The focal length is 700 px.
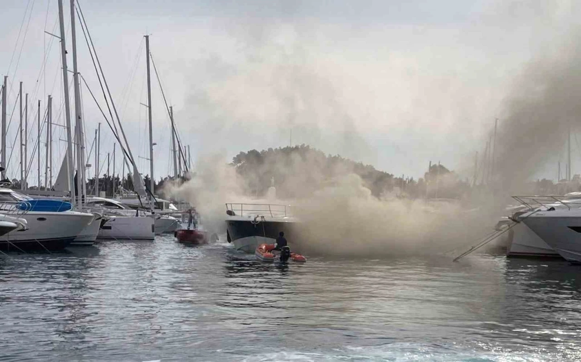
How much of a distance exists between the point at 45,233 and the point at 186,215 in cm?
3295

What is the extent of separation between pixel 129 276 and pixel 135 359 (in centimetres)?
1495

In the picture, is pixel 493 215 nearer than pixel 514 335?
No

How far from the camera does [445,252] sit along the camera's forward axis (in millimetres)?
43062

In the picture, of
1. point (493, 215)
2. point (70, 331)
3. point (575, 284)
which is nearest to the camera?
point (70, 331)

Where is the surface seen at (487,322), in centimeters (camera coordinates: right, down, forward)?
(518, 372, 1847)

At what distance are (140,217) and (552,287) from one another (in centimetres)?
3415

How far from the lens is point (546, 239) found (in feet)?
116

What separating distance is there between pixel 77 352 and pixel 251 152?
149ft

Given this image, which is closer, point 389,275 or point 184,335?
point 184,335

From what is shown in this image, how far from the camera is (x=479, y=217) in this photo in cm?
4500

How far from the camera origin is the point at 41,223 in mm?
38625

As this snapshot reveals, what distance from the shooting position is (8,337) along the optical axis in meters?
15.5

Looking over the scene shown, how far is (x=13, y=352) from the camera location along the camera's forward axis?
14172 millimetres

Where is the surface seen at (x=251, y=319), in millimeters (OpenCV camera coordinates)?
(-1001, 3577, 18109)

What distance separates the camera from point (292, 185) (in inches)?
1997

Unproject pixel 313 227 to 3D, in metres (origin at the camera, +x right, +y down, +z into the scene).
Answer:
(1.39, 2.79, 42.47)

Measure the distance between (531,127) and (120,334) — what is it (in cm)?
3299

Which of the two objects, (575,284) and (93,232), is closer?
(575,284)

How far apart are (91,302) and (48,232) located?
65.4 ft

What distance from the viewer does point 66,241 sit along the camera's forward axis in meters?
40.5

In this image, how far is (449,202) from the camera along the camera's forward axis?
4812 centimetres

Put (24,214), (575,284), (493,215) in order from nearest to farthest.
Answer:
(575,284)
(24,214)
(493,215)
